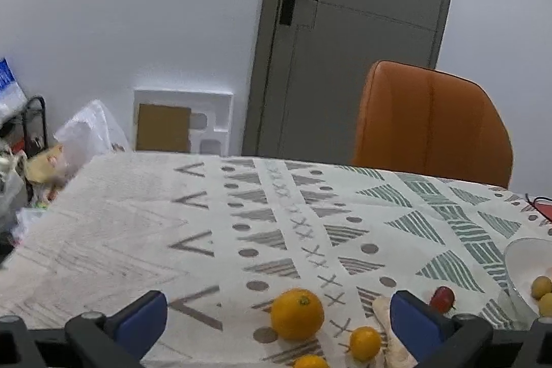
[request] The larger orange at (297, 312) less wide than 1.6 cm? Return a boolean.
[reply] false
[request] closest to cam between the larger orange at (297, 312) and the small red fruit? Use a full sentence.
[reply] When the larger orange at (297, 312) and the small red fruit are compared by distance to the camera, the closer is the larger orange.
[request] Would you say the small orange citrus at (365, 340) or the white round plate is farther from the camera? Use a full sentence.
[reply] Ranking the small orange citrus at (365, 340) and the white round plate by depth, the farther comes out as the white round plate.
